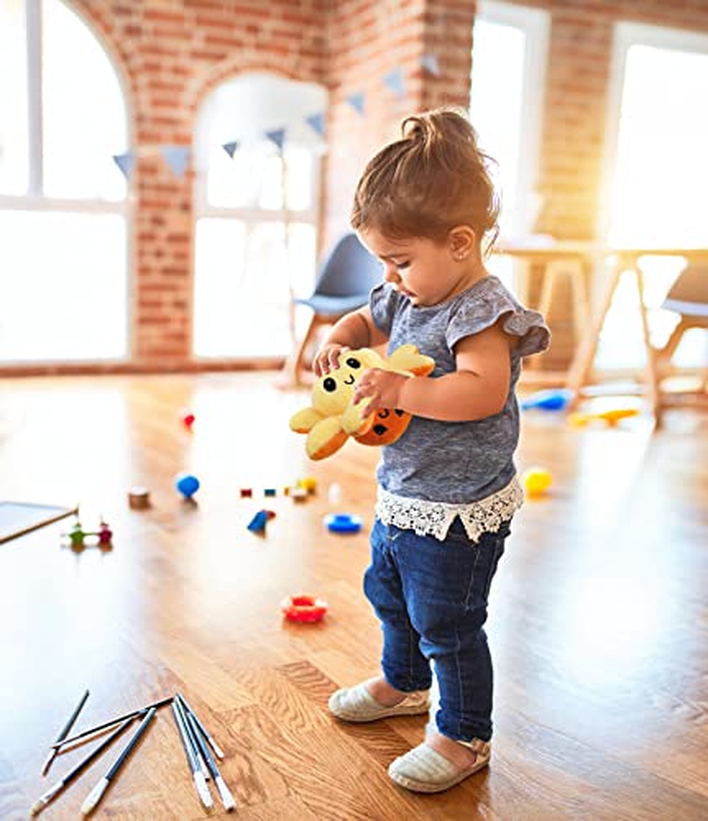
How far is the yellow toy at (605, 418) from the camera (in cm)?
384.8
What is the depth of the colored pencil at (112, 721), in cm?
133.8
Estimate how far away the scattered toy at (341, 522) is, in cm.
228.9
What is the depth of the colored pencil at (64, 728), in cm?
129.3
